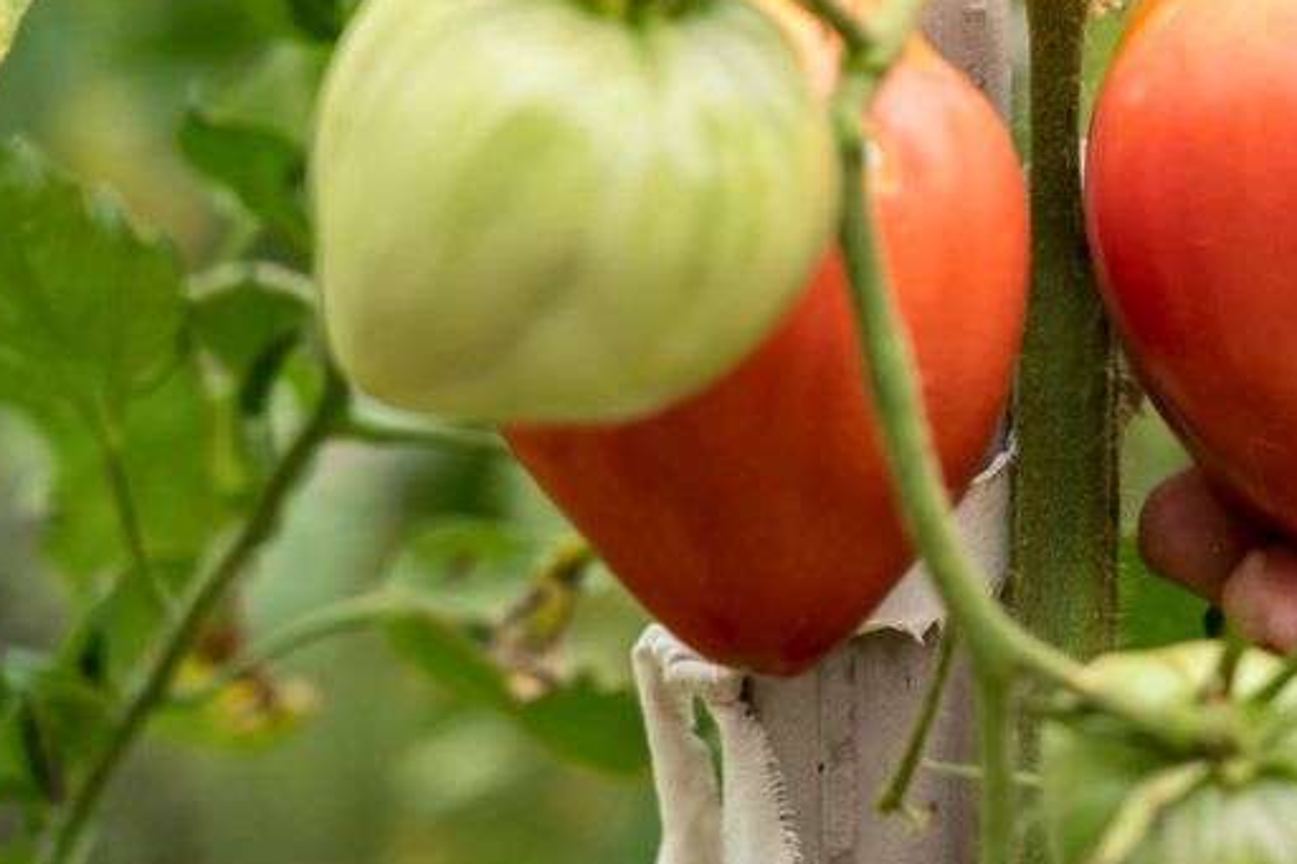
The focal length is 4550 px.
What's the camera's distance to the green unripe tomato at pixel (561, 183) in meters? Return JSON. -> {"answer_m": 0.499}
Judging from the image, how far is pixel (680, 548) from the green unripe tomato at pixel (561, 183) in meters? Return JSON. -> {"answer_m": 0.091}
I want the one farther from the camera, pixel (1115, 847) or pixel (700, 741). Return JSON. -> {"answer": "pixel (700, 741)"}
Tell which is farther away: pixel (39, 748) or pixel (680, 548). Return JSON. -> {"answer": "pixel (39, 748)"}
